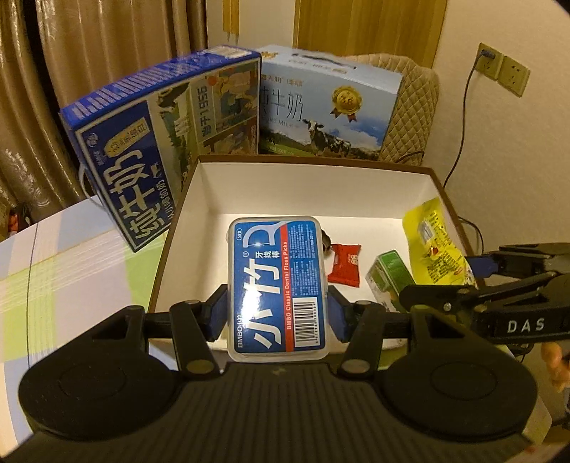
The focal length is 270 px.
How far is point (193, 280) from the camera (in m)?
0.329
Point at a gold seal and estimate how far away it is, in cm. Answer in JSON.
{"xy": [347, 100], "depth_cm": 36.1}
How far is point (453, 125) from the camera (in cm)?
65.5
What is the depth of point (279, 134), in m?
0.467
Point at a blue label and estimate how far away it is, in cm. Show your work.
Location: (278, 291)
Edges: (233, 288), (321, 284)
Apparent size = √((321 − 233)² + (288 − 284)²) = 88 px
Physical size ≈ 4.6 cm
Distance from the camera = focal length × physical size ÷ apparent size = 270 × 4.6 ÷ 88 = 14.1 cm
